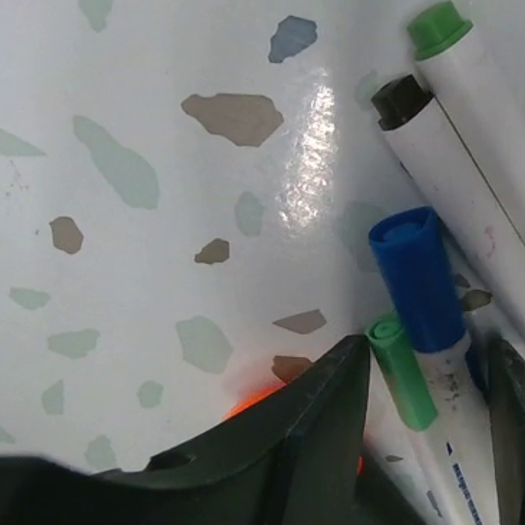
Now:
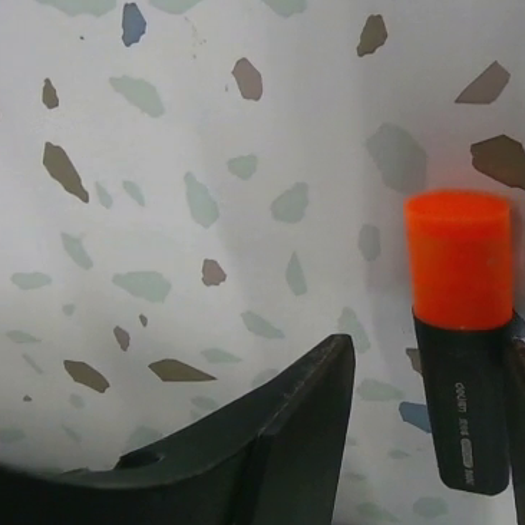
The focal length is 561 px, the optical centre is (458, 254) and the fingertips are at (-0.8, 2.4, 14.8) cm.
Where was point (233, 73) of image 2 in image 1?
[50, 224]
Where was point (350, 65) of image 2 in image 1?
[186, 265]
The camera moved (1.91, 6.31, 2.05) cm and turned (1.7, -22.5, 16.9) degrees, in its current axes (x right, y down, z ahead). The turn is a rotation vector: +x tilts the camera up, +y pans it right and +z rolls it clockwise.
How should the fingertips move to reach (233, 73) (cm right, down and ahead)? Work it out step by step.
Match in image 1: (50, 224)
Lens distortion: small
With the camera's turn undone = (50, 224) rotated by (-1.7, 22.5, -16.9) degrees = (329, 315)
Parallax in y = 315 - 73 = 242 px
Pixels from centre = 315 - 254 = 61 px
Depth = (focal length * move down - pixels from centre * move ahead) / parallax = (561 * 6.31 - 61 * 2.05) / 242 = (3539.91 - 125.05) / 242 = 3414.86 / 242 = 14.1 cm
Right of the camera = (x - centre x) * depth / focal length = (233 - 458) * 14.1 / 561 = -5.7 cm
Down from the camera = (y - centre y) * depth / focal length = (73 - 254) * 14.1 / 561 = -4.5 cm
From the fingertips = (right, down, depth) - fingertips = (-5.7, -4.5, 14.1) - (-0.8, 2.4, 14.8) = (-4.9, -6.9, -0.7) cm
Is that point where the fingertips would close? no
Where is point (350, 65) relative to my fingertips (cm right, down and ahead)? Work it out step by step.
Match in image 1: (186, 265)
Lens distortion: small
With the camera's turn undone = (186, 265) rotated by (-1.7, 22.5, -16.9) degrees = (437, 320)
Parallax in y = 320 - 65 = 255 px
Pixels from centre = 320 - 254 = 66 px
Depth = (focal length * move down - pixels from centre * move ahead) / parallax = (561 * 6.31 - 66 * 2.05) / 255 = (3539.91 - 135.3) / 255 = 3404.61 / 255 = 13.4 cm
Right of the camera = (x - centre x) * depth / focal length = (350 - 458) * 13.4 / 561 = -2.6 cm
Down from the camera = (y - centre y) * depth / focal length = (65 - 254) * 13.4 / 561 = -4.5 cm
From the fingertips = (right, down, depth) - fingertips = (-2.6, -4.5, 13.4) - (-0.8, 2.4, 14.8) = (-1.8, -6.9, -1.4) cm
Is that point where the fingertips would close? no
